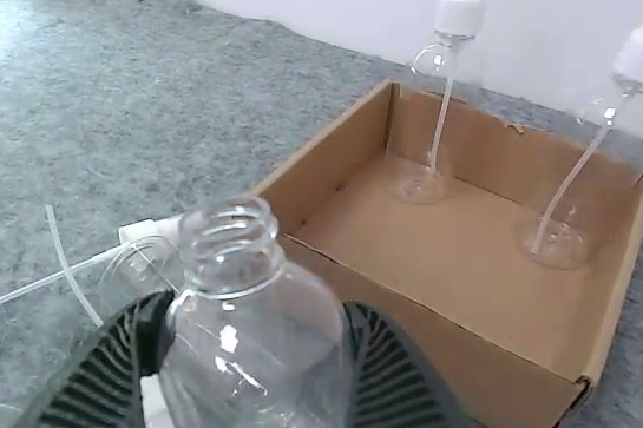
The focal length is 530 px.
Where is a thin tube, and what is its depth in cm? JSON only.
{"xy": [92, 313], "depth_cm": 25.9}
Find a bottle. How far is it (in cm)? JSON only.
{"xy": [255, 347], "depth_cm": 10.9}
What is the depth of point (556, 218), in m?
0.280
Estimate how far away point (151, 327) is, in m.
0.113
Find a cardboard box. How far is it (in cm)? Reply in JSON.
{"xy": [517, 330], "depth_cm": 25.4}
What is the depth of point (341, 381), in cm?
10.8
